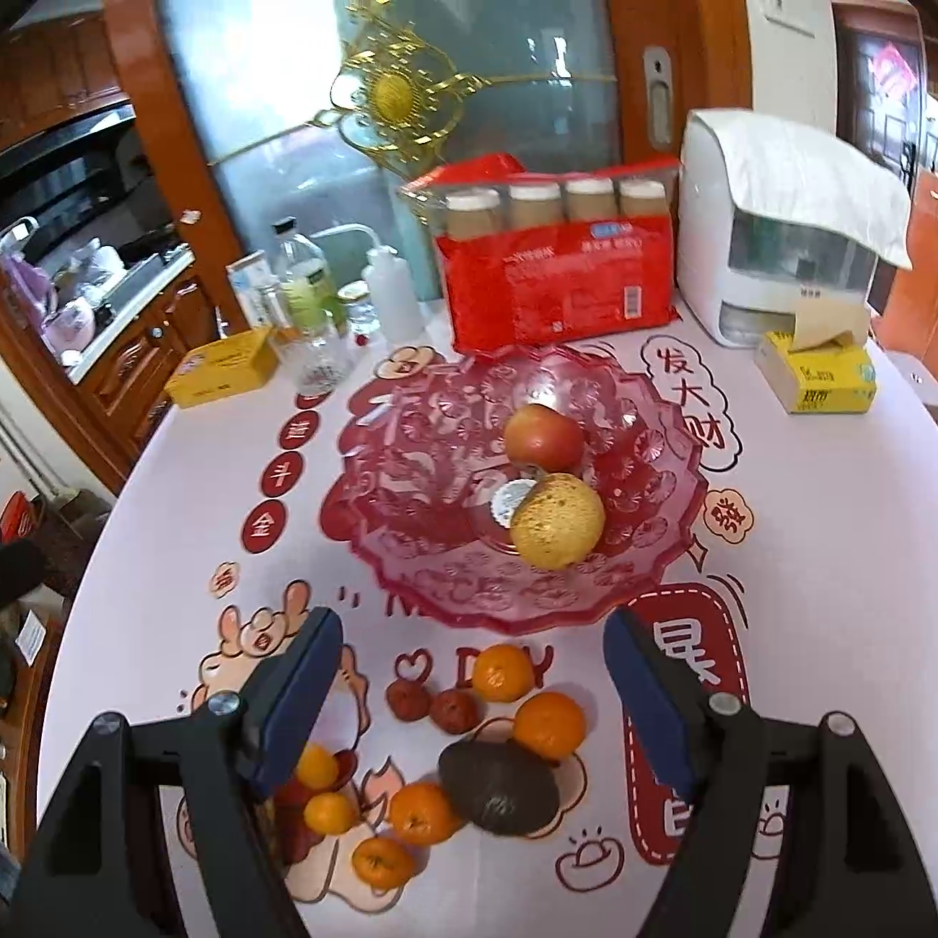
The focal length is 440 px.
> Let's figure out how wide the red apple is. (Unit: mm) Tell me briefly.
Close to 67 mm.
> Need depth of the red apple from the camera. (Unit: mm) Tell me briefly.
345 mm from the camera.
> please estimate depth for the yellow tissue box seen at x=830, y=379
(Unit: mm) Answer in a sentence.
That's 348 mm.
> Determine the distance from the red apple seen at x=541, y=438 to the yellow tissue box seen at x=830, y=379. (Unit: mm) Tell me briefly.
Roughly 341 mm in a straight line.
